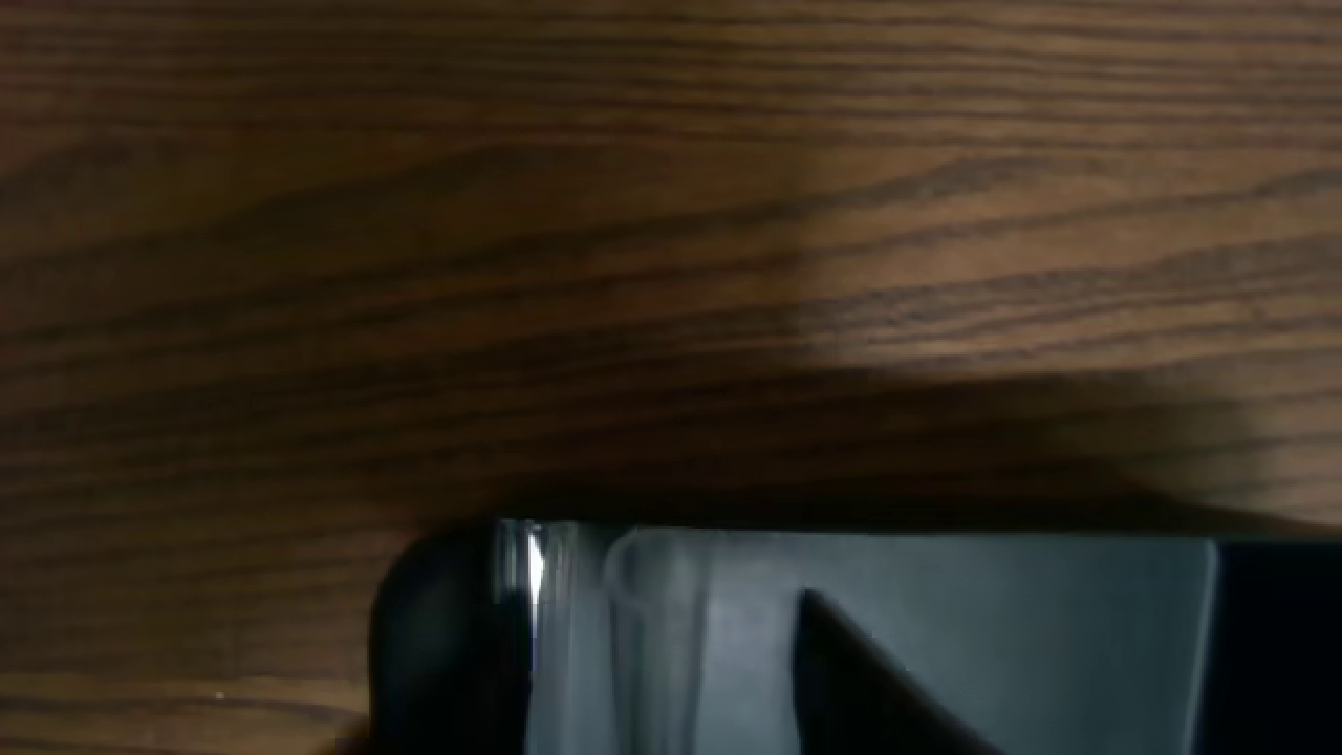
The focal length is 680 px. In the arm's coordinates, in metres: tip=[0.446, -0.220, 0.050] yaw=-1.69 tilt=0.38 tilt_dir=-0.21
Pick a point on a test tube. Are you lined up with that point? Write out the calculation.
Test tube: pixel (571, 655)
Spot straight below the gripper: (654, 521)
Error right in the picture ≈ -0.017 m
Error up in the picture ≈ -0.031 m
Picture right, in the arm's axes = (cos(yaw), sin(yaw)) = (cos(-1.69), sin(-1.69)) = (-0.119, -0.993)
Picture up, in the arm's axes = (-sin(yaw), cos(yaw)) = (0.993, -0.119)
Move = error right × picture right + error up × picture up = -0.017 × (-0.119, -0.993) + (-0.031) × (0.993, -0.119) = (-0.029, 0.021) m
New position = tip + move = (0.446, -0.220) + (-0.029, 0.021) = (0.417, -0.199) m
Length of the move = √((-0.029)² + 0.021²) = 0.036 m
Lined up (within 0.02 m)? 0.036 ≥ 0.02, so no
